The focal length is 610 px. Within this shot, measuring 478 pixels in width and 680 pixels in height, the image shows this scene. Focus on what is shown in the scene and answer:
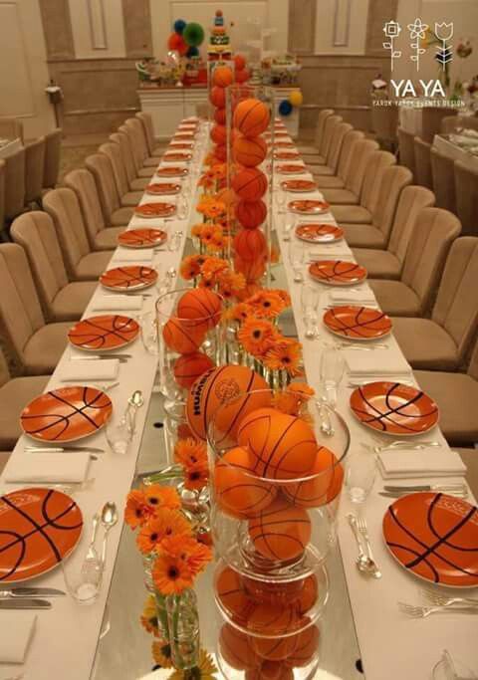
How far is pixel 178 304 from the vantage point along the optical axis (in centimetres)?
151

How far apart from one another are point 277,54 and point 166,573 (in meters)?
9.07

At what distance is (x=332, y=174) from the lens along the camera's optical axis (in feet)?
17.6

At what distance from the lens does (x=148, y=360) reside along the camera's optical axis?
190 centimetres

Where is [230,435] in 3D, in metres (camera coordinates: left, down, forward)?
(0.01, 0.16, 1.03)

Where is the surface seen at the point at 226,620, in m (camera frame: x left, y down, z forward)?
(0.02, 0.48, 1.04)

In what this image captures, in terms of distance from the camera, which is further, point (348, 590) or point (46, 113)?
point (46, 113)

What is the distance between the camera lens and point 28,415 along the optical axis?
5.25 feet

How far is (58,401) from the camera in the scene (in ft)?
5.41

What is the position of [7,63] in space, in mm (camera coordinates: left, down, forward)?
(3232, -3864, 8453)

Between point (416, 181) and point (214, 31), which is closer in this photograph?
point (416, 181)

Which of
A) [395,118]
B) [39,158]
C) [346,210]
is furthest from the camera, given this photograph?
[395,118]

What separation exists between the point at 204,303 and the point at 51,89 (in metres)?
8.37

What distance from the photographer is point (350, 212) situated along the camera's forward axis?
4277 mm

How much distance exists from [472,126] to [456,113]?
0.38 metres

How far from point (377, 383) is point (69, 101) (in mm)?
8633

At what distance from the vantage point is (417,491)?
136cm

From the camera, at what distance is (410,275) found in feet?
10.1

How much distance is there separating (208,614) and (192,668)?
101mm

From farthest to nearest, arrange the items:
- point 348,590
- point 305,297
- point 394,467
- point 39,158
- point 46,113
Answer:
point 46,113, point 39,158, point 305,297, point 394,467, point 348,590

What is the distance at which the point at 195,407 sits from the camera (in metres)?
1.19

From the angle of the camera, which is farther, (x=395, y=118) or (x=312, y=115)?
(x=312, y=115)

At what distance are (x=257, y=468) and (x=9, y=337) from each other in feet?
5.67
